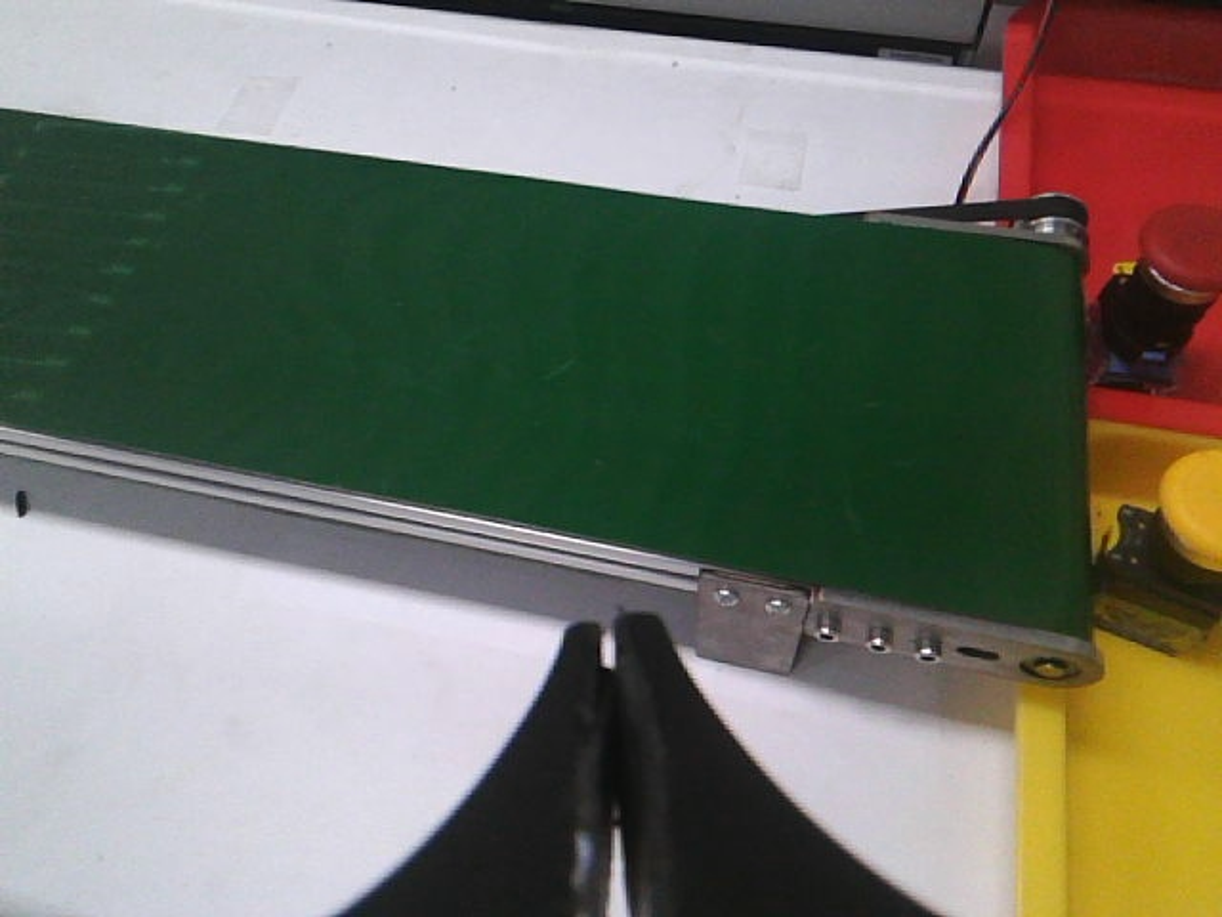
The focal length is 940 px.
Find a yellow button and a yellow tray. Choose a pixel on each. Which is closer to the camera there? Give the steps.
Yellow button: at (1190, 488), depth: about 27.7 cm
Yellow tray: at (1117, 753), depth: about 31.1 cm
Compare the depths: 27.7 < 31.1
Answer: yellow button
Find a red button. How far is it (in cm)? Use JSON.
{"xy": [1180, 237], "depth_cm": 32.5}
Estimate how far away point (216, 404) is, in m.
0.32
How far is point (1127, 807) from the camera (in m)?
0.30
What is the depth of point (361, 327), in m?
0.33
